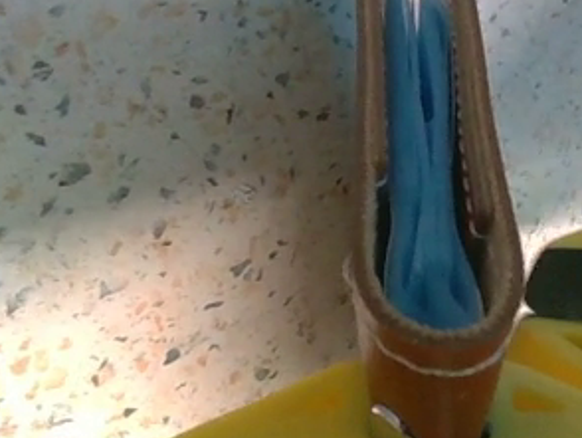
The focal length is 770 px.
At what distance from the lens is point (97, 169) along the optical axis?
113 millimetres

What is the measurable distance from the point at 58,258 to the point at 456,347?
0.071 m

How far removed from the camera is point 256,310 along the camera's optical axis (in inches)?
5.74

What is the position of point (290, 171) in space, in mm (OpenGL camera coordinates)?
(0, 9, -138)

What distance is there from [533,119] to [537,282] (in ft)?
0.142

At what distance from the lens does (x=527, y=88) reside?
180mm

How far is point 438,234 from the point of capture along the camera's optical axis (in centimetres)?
7.5

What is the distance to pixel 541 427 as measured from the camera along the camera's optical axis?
72mm

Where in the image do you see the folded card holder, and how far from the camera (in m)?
(422, 143), 0.084 m

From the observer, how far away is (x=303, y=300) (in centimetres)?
15.4

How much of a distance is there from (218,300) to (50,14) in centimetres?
5.8

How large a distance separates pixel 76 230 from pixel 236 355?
4.5cm

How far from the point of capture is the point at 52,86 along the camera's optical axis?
103 mm

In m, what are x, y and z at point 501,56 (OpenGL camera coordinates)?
(0.048, 0.037, -0.168)

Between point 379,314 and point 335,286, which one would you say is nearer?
point 379,314

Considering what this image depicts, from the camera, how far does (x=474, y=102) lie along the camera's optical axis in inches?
3.23

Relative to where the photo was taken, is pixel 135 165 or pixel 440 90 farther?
pixel 135 165

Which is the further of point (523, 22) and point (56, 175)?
point (523, 22)
